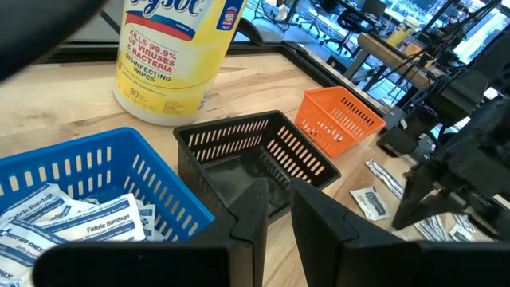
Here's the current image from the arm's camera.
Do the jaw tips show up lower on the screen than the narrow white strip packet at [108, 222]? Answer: No.
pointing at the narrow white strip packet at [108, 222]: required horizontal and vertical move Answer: 4.2 in to the left and 1.9 in down should do it.
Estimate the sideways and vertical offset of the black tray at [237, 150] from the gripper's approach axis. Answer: To center the black tray at [237, 150] on the tool axis, the gripper moves 1.3 in to the left and 2.3 in down.
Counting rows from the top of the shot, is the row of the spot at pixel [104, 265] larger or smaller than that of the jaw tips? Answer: The row number is larger for the spot at pixel [104, 265].
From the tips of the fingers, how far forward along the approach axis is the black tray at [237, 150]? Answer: Around 7.9 in to go.
